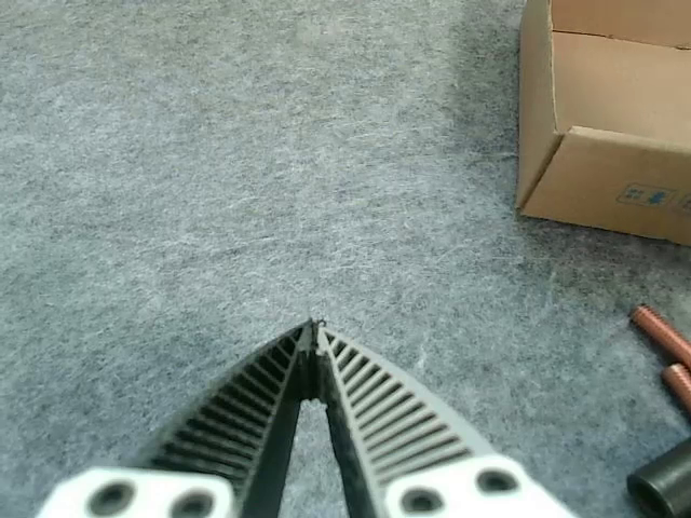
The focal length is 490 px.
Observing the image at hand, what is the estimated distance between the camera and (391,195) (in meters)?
0.234

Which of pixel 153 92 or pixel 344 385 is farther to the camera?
pixel 153 92

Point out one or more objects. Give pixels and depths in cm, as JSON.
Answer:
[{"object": "sleeve", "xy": [661, 488], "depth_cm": 15.4}]

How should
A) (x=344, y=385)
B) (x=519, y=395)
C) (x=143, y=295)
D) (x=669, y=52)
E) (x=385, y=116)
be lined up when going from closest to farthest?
(x=344, y=385)
(x=519, y=395)
(x=143, y=295)
(x=385, y=116)
(x=669, y=52)

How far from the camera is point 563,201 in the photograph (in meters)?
0.210

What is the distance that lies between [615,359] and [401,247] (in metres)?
0.096

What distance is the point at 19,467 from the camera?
0.562ft

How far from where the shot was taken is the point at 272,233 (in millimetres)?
223

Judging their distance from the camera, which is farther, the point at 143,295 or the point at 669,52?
the point at 669,52

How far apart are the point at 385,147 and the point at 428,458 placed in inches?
7.56

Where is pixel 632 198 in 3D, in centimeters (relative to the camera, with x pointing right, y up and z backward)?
(11.7, 2.5, -20.0)

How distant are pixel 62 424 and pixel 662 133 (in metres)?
0.303

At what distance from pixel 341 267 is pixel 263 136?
0.294 feet

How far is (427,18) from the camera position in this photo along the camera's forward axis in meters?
0.308

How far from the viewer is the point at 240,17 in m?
0.309

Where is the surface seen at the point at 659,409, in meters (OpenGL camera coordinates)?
(0.117, -0.056, -0.182)

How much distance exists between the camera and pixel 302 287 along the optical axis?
209 millimetres

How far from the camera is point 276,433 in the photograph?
0.097m
